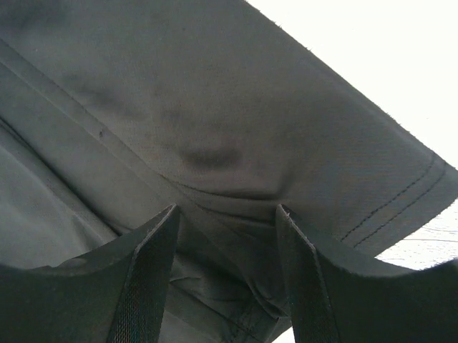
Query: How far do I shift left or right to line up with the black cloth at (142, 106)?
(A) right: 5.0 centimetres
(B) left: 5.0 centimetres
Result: B
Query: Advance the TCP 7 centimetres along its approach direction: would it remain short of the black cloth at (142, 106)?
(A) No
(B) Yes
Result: A
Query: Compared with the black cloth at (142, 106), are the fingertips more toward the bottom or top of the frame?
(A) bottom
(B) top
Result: A
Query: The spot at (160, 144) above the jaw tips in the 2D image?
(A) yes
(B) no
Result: A
